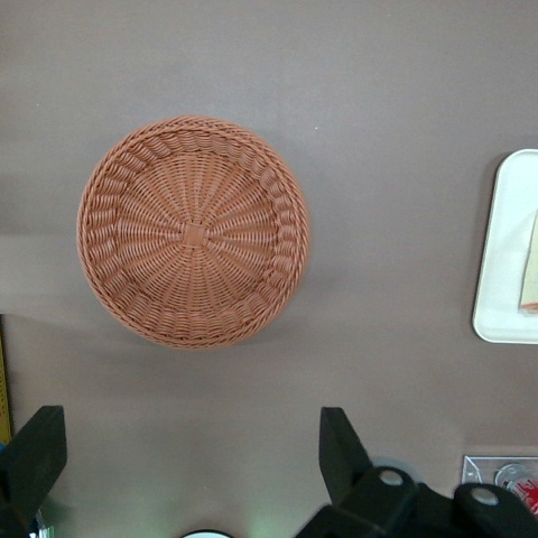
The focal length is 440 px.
Operator: The basket width? In inches, please. Leave out the unit.
Robot: 11.4
Operator: What distance separates the tray from the camera? In inches, please. Leave out the unit.
Robot: 23.2
Operator: I need the actual distance from the basket seen at (192, 232) to the tray seen at (510, 237), not the on-screen one. In inches, please. Leave out the unit.
Robot: 17.1
